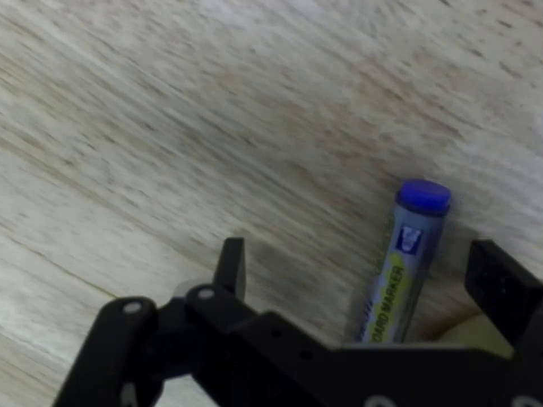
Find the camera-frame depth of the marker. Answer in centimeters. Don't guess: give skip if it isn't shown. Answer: The camera is 14.4 cm from the marker.
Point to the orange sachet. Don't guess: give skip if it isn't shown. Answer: skip
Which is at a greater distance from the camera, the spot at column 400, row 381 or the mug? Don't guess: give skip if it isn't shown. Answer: skip
